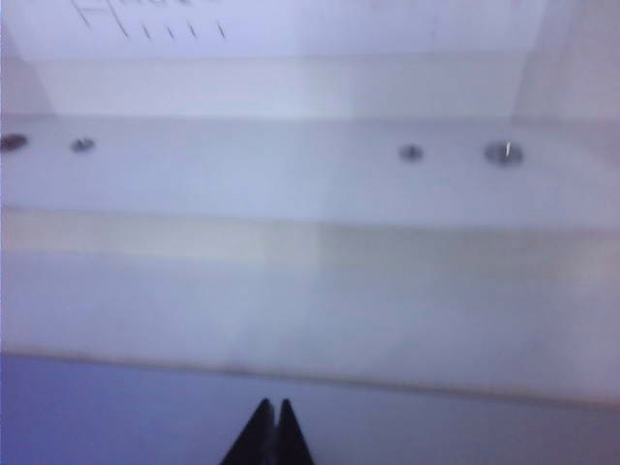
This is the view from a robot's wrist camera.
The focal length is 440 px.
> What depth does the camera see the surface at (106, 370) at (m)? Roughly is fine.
0.14 metres or so.
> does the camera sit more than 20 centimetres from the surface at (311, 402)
no
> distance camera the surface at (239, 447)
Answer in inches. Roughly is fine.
Roughly 3 inches.
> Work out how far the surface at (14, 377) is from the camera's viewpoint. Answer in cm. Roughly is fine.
I'd estimate 14 centimetres.
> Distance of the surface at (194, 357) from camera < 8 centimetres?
no
